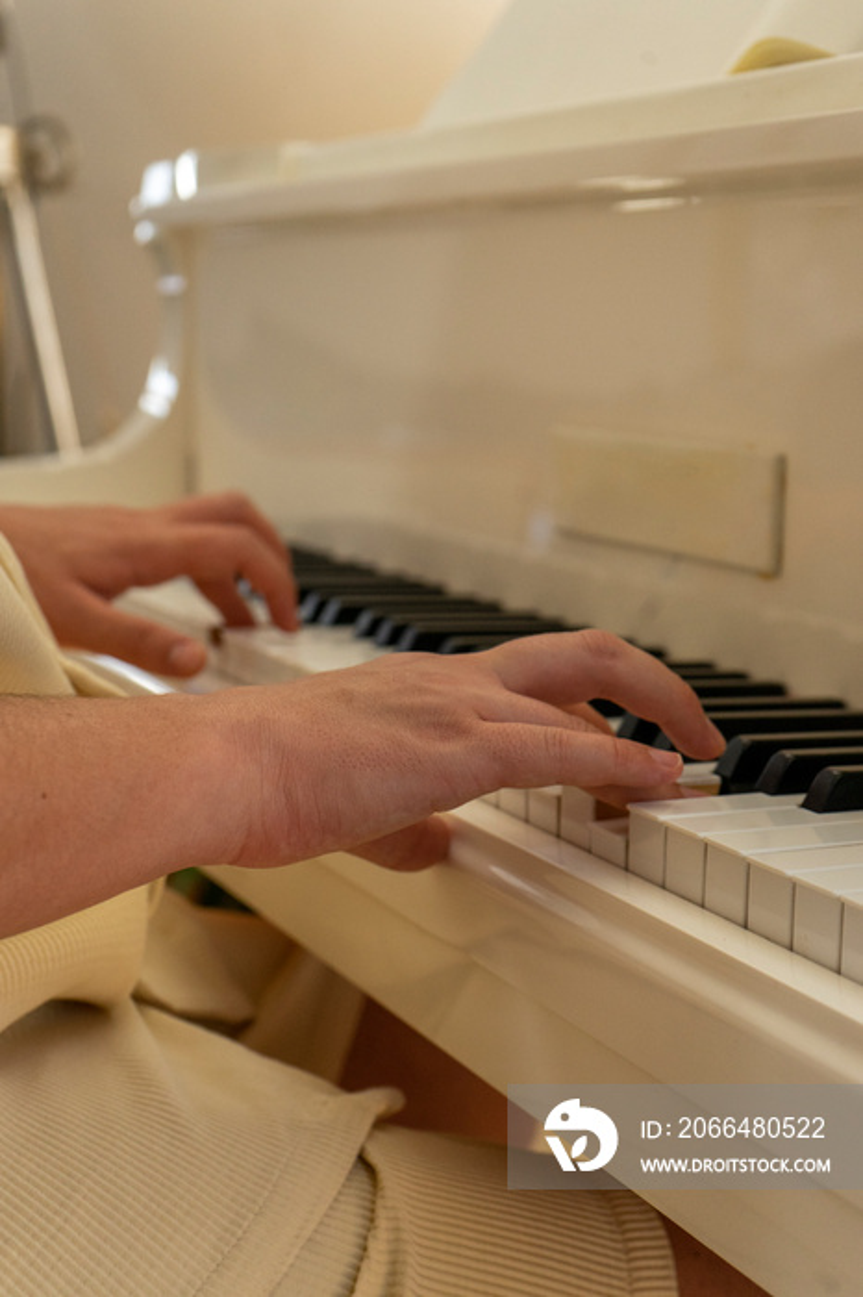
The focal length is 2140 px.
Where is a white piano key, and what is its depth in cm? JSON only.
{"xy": [675, 814], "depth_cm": 65.2}
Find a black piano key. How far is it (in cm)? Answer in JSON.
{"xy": [730, 717], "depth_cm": 72.8}
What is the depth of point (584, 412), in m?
0.94
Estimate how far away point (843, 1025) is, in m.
0.56
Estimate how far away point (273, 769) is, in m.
0.61
